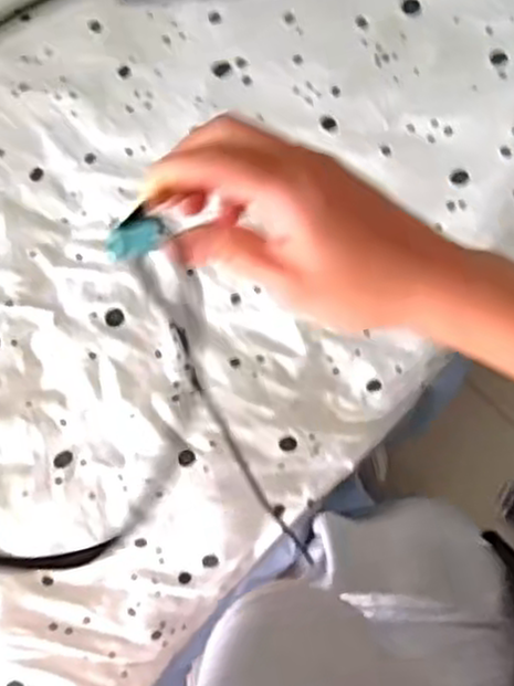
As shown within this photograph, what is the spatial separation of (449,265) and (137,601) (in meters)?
0.59

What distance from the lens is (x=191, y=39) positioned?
0.90 m

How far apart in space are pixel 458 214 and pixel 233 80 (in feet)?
0.94

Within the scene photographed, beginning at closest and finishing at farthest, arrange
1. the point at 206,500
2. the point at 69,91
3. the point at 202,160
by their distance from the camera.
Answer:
the point at 202,160, the point at 206,500, the point at 69,91

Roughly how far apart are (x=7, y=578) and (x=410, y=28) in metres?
0.69

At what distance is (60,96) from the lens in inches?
35.38

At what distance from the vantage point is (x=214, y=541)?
0.81 m

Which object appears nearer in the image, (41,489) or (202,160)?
(202,160)

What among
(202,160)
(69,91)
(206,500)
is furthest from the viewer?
(69,91)

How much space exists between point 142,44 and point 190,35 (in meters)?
0.06

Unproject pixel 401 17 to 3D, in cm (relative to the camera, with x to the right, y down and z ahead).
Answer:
(16.1, -36.3, 88.2)

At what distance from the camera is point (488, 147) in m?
0.84

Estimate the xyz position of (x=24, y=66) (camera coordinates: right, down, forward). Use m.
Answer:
(-0.258, -0.308, 0.909)

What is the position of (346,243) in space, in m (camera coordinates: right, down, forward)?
(0.034, -0.038, 0.313)

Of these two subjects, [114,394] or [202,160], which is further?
[114,394]

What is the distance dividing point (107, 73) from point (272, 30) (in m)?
0.19

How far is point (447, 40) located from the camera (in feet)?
2.87

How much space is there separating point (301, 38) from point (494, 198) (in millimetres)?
277

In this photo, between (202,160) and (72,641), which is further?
(72,641)

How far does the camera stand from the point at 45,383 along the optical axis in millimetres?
846

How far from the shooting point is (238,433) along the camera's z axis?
0.79 metres

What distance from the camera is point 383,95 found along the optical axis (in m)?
0.86

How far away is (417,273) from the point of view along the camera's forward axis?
312 millimetres
